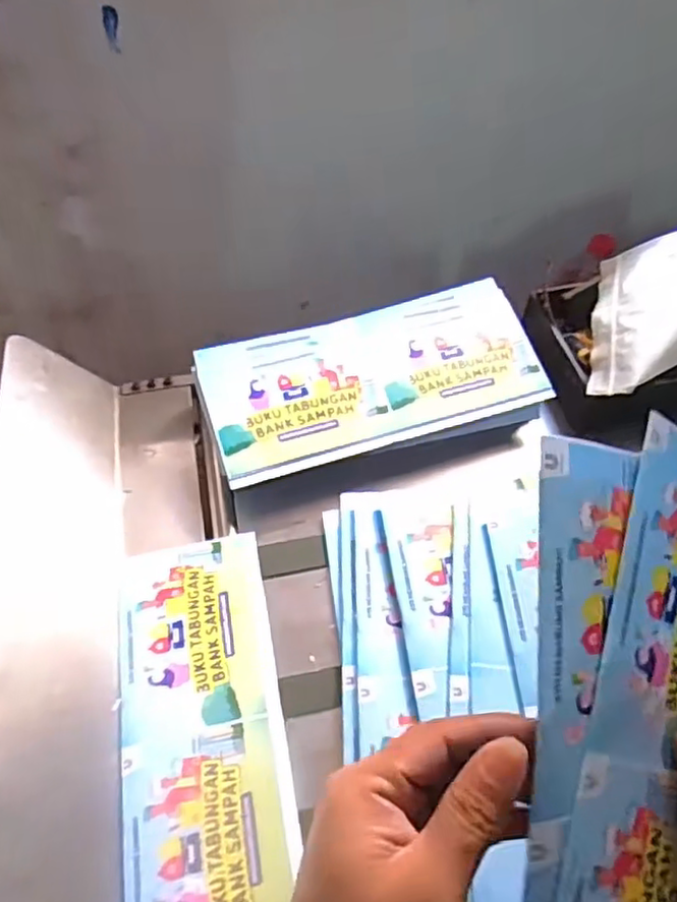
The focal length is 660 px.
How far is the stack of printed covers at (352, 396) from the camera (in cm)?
61.9
